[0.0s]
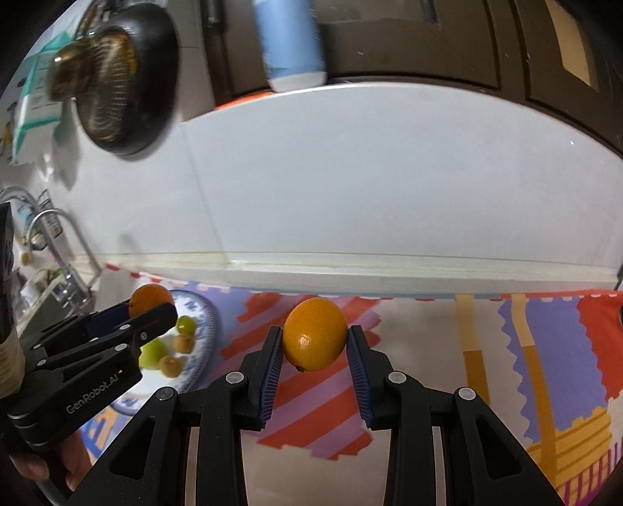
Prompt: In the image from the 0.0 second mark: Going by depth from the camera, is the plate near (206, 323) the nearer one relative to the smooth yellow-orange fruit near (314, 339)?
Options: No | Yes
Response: No

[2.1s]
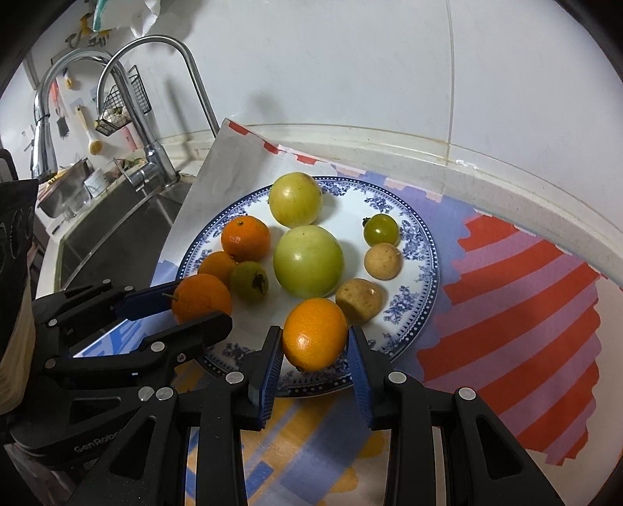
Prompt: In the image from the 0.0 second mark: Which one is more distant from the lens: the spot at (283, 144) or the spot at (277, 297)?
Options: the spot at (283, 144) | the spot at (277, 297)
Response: the spot at (277, 297)

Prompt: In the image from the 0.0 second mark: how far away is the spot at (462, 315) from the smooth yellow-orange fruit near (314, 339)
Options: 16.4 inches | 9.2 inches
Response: 9.2 inches

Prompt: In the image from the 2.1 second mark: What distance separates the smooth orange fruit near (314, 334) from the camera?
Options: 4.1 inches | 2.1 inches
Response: 4.1 inches

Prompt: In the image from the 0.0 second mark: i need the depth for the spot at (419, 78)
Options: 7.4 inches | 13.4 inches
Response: 7.4 inches

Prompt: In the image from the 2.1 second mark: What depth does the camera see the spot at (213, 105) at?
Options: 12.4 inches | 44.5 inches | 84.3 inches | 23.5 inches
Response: 12.4 inches

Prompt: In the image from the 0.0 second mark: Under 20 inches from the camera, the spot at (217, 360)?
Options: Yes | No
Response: Yes

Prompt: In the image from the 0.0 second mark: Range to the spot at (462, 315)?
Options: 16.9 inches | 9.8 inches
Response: 9.8 inches

